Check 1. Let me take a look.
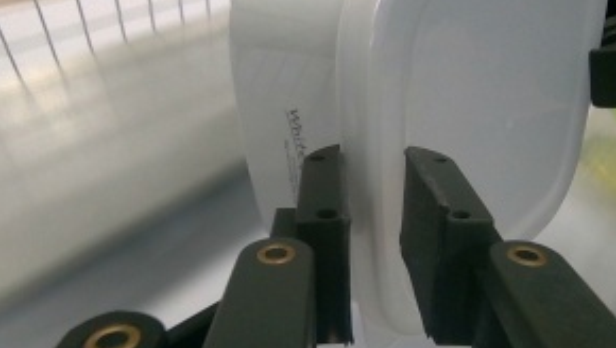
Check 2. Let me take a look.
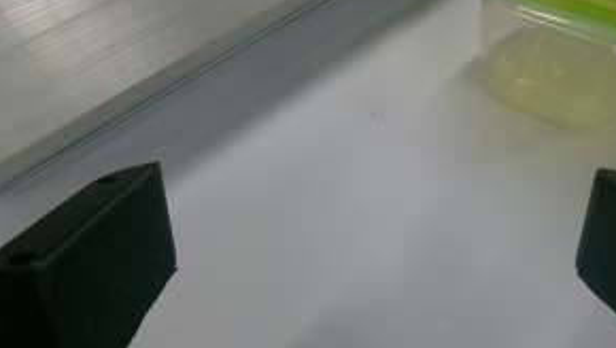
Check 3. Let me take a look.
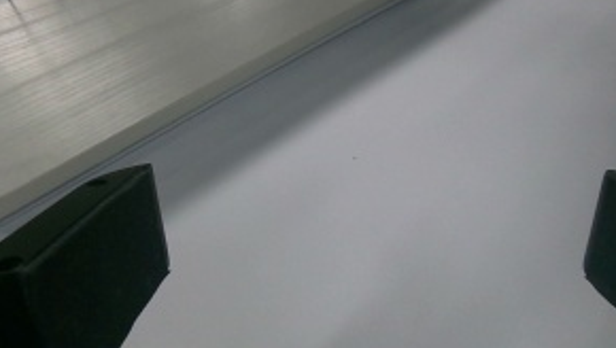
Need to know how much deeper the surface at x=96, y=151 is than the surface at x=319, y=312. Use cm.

The additional distance from the camera to the surface at x=96, y=151, beyond the surface at x=319, y=312, is 4.3 centimetres.

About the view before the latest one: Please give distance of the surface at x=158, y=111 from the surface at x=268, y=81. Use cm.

The distance from the surface at x=158, y=111 to the surface at x=268, y=81 is 5.2 centimetres.

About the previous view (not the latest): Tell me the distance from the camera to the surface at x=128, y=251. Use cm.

From the lens, the surface at x=128, y=251 is about 8.3 centimetres away.

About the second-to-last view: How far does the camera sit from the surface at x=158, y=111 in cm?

The surface at x=158, y=111 lies at roughly 21.7 centimetres from the camera.

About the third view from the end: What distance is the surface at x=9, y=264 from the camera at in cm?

Judging by eye, the surface at x=9, y=264 is 23.2 centimetres from the camera.

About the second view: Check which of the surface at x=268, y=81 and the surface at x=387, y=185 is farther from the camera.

Of the surface at x=268, y=81 and the surface at x=387, y=185, the more distant from the viewpoint is the surface at x=268, y=81.

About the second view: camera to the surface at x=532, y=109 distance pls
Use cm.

The range from the camera to the surface at x=532, y=109 is 20.1 centimetres.

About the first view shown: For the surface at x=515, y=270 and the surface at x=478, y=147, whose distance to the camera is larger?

Of the surface at x=515, y=270 and the surface at x=478, y=147, the more remote from the camera is the surface at x=478, y=147.

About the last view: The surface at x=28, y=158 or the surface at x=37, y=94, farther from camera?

Looking at the surface at x=28, y=158 and the surface at x=37, y=94, the one further back is the surface at x=37, y=94.

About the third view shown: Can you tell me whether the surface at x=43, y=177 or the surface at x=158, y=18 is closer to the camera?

From the camera's viewpoint, the closer of the surface at x=43, y=177 and the surface at x=158, y=18 is the surface at x=43, y=177.

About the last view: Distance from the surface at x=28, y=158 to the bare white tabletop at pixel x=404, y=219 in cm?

A straight line from the bare white tabletop at pixel x=404, y=219 to the surface at x=28, y=158 would be 16.1 centimetres long.

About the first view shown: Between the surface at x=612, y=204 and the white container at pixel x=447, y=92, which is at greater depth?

Between the surface at x=612, y=204 and the white container at pixel x=447, y=92, the object deeper in the scene is the surface at x=612, y=204.

